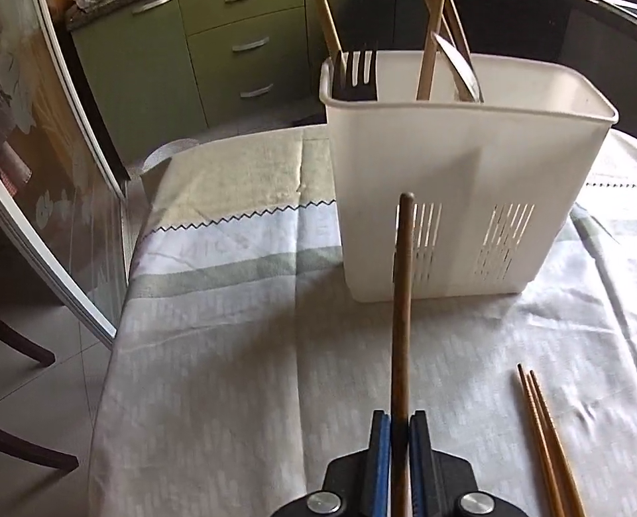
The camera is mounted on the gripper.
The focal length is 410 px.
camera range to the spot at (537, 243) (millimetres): 227
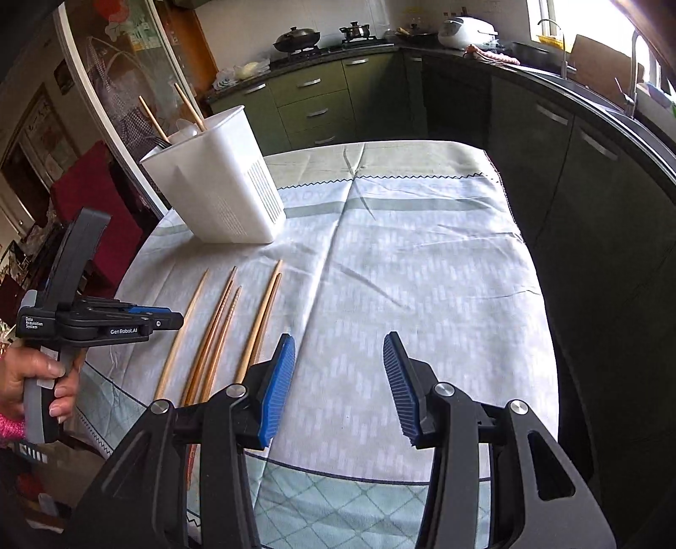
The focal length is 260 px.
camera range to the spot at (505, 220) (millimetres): 246
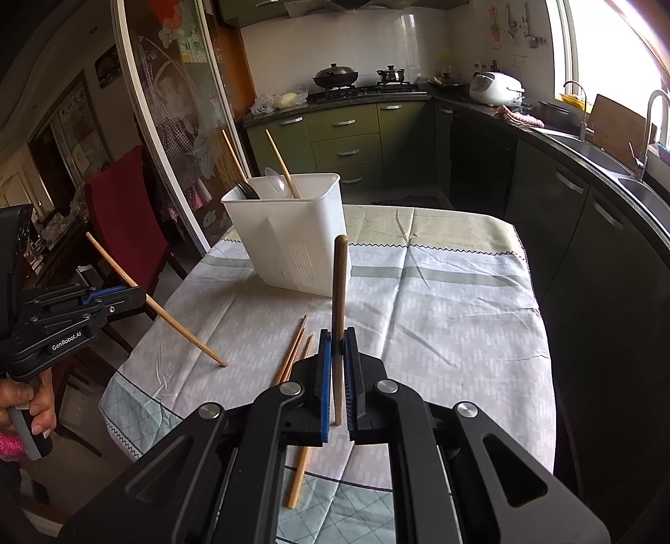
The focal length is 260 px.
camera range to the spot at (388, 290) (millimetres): 348
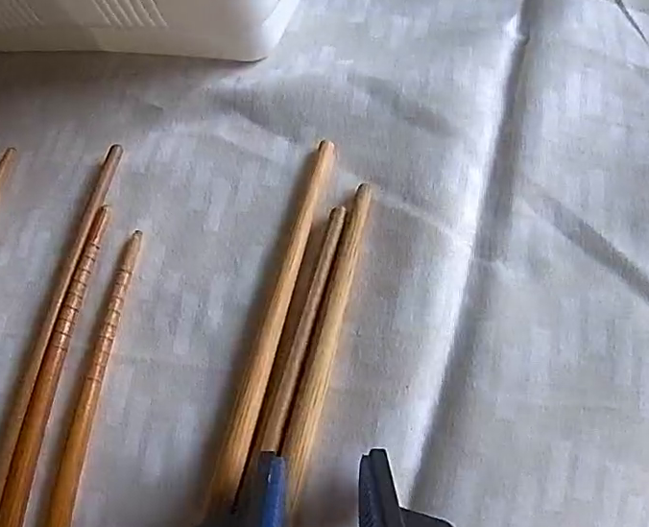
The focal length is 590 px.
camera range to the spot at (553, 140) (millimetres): 153
